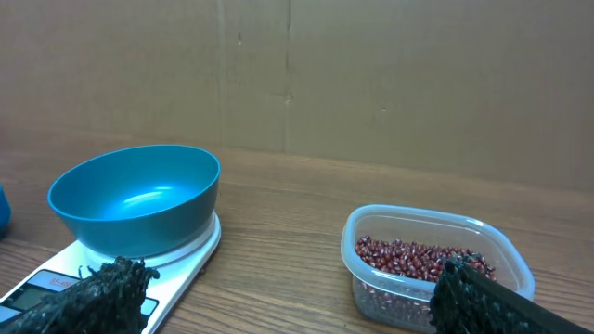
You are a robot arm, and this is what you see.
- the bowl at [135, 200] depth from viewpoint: 38.8 centimetres.
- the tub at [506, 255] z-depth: 28.4 centimetres.
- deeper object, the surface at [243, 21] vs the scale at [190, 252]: The surface at [243, 21].
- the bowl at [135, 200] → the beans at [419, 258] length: 34.6 centimetres.
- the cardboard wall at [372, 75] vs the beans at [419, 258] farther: The cardboard wall.
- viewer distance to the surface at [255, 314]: 29.3 centimetres.
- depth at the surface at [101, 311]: 7.4 centimetres.
